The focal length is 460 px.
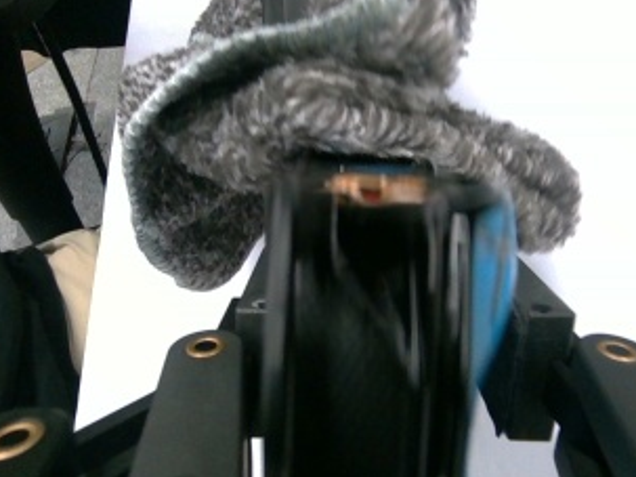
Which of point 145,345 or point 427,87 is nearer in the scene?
point 427,87

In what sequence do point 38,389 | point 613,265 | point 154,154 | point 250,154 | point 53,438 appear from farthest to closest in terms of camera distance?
point 38,389 > point 613,265 > point 154,154 > point 250,154 > point 53,438

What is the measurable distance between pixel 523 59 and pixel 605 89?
1.79 inches

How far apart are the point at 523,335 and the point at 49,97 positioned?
1716 millimetres

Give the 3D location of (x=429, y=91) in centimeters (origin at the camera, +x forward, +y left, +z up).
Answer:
(7.2, -1.8, 2.4)

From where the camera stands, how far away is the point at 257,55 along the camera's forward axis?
72mm

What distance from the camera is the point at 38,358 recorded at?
0.850ft

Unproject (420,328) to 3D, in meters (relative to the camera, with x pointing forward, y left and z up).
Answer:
(0.063, -0.014, -0.012)

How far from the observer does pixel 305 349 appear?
64mm

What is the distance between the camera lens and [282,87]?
2.74 inches

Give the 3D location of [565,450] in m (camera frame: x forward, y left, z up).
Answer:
(0.065, -0.036, -0.031)

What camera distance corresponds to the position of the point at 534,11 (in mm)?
274

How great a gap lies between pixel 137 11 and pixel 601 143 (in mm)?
309

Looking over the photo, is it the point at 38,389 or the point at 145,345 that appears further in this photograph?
the point at 38,389

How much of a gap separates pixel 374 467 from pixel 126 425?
3.6cm

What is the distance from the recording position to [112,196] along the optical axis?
22.4cm

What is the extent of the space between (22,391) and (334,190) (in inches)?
9.72

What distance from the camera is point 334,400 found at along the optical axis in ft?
0.209

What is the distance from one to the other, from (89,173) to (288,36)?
52.60 inches

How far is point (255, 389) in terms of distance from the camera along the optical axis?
0.071m

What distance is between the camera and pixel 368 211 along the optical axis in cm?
6.2

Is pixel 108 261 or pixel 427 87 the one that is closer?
pixel 427 87

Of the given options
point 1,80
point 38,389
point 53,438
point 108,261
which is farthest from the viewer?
point 1,80
